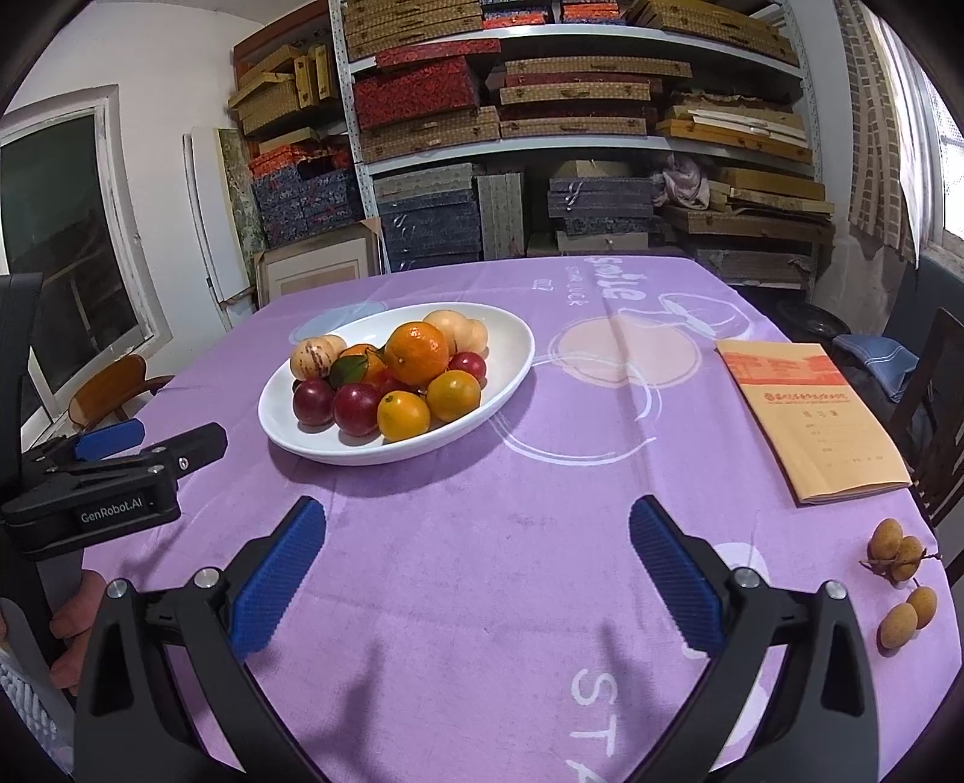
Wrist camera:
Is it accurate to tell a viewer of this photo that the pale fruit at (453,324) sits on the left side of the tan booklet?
yes

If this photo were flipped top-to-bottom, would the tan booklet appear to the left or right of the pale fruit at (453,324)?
right

